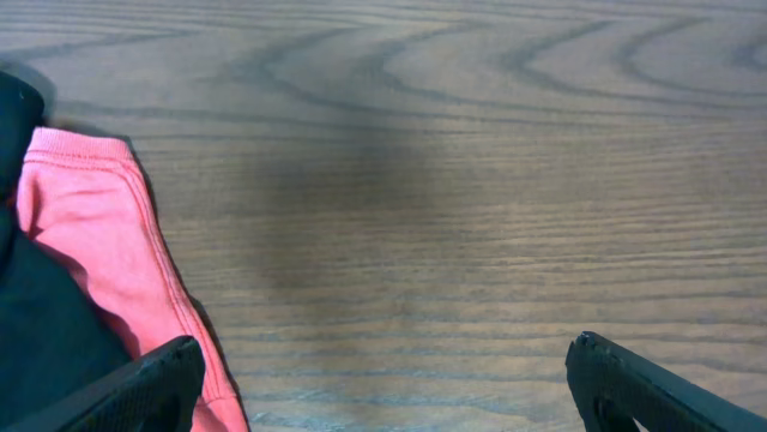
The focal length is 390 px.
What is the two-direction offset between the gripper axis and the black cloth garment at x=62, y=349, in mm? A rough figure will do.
left by 169 millimetres and down by 79 millimetres
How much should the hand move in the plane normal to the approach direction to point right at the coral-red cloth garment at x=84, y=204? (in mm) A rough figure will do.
left by 182 millimetres and down by 23 millimetres
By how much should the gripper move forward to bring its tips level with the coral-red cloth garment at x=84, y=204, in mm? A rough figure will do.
approx. 141 millimetres
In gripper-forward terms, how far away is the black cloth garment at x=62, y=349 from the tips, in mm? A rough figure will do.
approx. 80 millimetres
